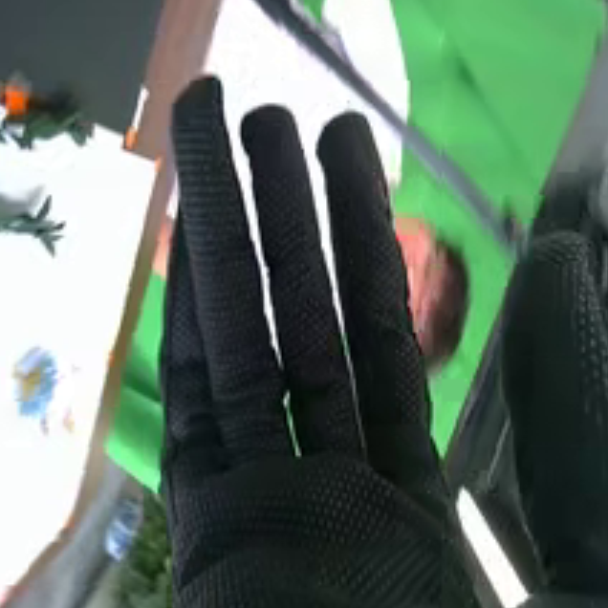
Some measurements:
Find out if the green sprig @ column 38, row 225 is farther than 50 cm from the camera
Return a boolean.
False
Which is the closer of the two, the small blue-and-yellow flower @ column 35, row 380 or point column 64, row 81?
point column 64, row 81
What distance separates point column 139, row 124 from the camera? (in cm) Number only.
34
Calculate the distance from point column 139, row 124 to the green sprig @ column 38, row 225. (in cm) Number only.
12
